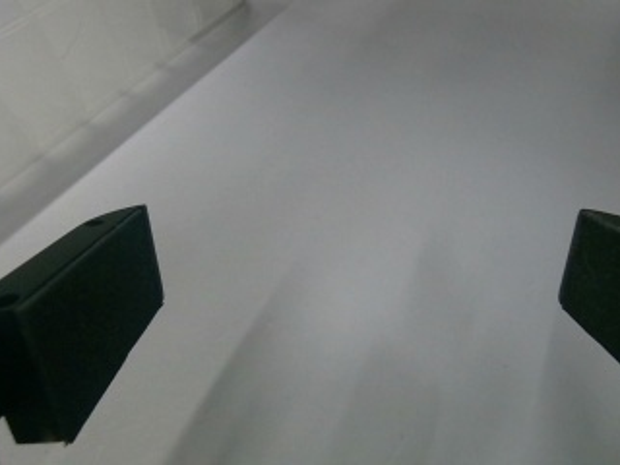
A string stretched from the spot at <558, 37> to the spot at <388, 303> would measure 19 cm.
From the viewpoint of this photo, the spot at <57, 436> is 7 cm away.
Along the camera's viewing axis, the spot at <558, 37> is 22 cm out.
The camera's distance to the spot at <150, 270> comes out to 9 cm.
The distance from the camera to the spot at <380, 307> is 14 cm.
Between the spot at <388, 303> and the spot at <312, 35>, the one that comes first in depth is the spot at <388, 303>.
